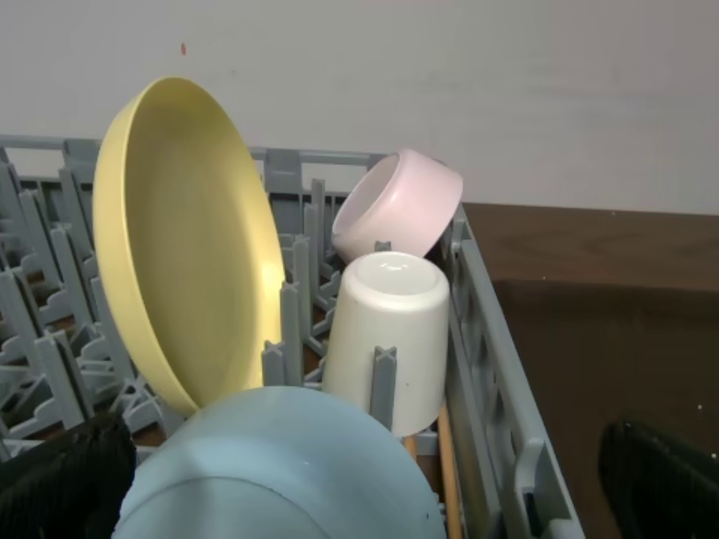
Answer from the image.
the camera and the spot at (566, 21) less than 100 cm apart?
Yes

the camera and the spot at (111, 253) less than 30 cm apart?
Yes

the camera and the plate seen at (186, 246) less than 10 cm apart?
No

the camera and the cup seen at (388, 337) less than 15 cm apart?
No

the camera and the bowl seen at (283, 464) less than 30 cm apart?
Yes

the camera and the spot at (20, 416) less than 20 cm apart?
No

